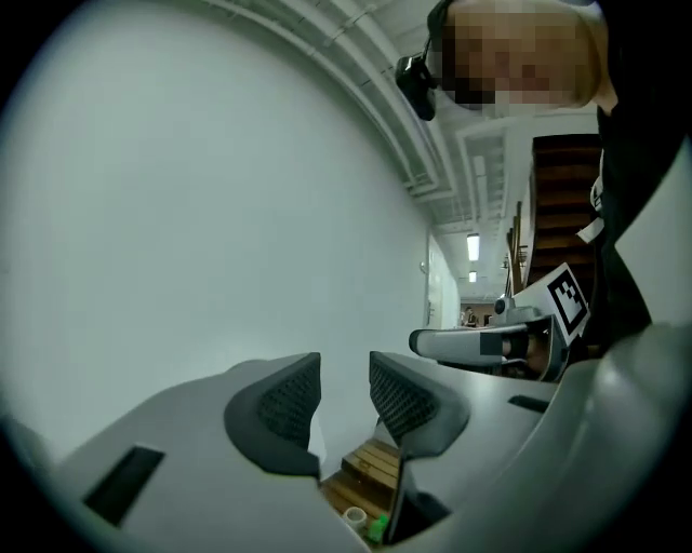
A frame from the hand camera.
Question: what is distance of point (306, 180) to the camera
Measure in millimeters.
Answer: Approximately 680 mm.

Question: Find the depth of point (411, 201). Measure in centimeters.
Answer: Somewhere near 172.7 cm.

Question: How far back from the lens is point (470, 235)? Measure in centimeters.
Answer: About 231.9 cm from the camera.

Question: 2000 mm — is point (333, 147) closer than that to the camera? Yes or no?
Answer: yes

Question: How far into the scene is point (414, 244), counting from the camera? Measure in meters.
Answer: 1.683 m from the camera.

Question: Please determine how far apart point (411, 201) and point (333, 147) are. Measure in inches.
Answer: Close to 48.6 in.

